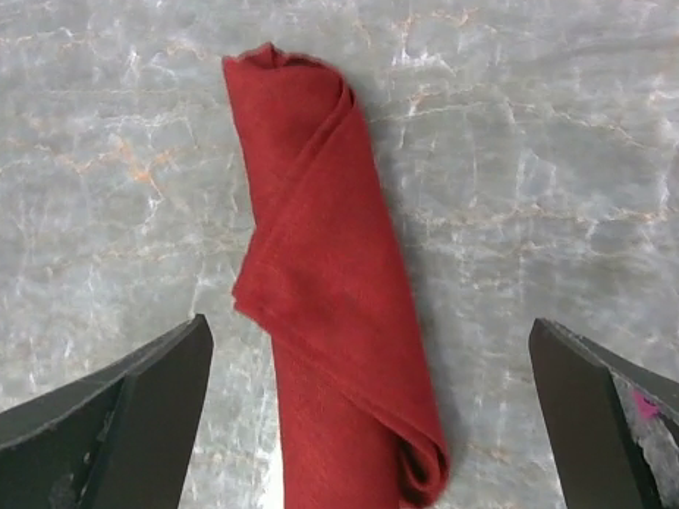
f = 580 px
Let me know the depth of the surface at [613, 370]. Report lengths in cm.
10.4 cm
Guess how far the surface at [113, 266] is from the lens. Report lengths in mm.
368 mm
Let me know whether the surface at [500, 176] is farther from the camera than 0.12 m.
yes
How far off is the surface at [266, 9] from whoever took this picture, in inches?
14.0 in
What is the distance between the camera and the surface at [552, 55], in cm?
29.6 cm
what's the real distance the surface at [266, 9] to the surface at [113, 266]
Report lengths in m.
0.186 m
